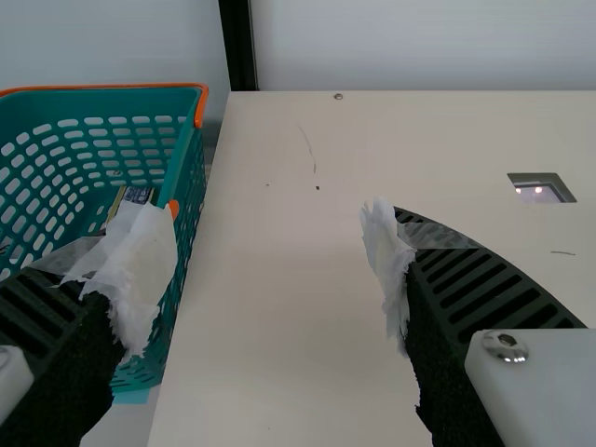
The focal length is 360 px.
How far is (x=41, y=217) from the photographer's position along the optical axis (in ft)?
1.618

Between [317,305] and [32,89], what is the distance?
1.559 ft

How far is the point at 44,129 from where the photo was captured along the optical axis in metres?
0.507

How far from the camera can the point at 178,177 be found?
1.105 feet

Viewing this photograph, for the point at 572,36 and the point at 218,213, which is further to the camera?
the point at 572,36

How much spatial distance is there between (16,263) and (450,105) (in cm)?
62.6

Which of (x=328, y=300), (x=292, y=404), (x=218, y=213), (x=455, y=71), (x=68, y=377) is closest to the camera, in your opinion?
(x=68, y=377)

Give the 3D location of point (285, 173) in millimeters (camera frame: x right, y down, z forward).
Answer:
(-16, -54, 445)

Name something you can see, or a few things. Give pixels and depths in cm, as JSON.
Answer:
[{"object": "teal basket", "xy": [103, 101], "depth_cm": 50.5}]

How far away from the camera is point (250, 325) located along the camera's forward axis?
318 millimetres

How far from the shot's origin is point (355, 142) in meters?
0.486

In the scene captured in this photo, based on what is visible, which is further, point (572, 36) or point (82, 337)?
point (572, 36)

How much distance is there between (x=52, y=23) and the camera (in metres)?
0.545

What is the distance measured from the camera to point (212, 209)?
408mm

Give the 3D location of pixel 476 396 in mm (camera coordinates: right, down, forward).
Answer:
(32, 32, 64)

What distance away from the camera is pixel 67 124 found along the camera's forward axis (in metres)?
0.520

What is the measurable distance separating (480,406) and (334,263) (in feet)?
0.979

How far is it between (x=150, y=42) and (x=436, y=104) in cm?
45.2
